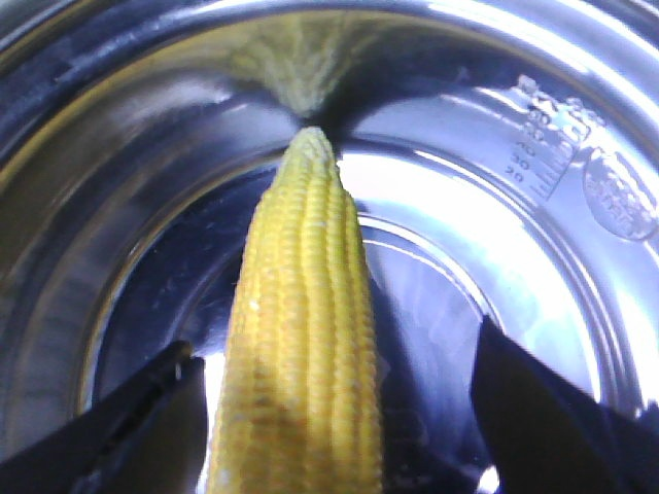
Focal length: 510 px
Reaching the corn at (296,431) means the fingers travel 1.0 centimetres to the left, 1.5 centimetres down and 0.1 centimetres back.
